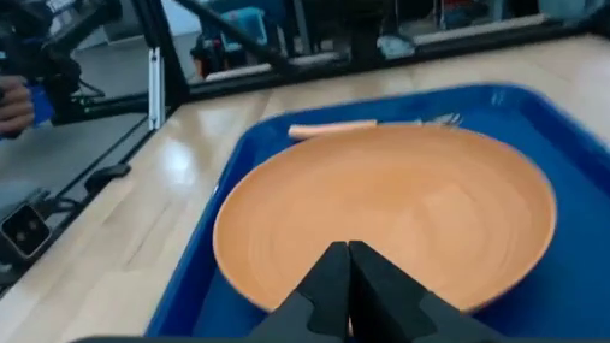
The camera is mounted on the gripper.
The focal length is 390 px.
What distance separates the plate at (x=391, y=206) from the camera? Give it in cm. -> 32.3 cm.
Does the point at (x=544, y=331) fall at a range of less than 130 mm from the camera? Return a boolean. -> False
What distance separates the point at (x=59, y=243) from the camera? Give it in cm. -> 38.7 cm.
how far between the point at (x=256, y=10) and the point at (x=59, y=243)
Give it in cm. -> 247.7 cm.
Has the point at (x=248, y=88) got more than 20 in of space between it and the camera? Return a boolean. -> True
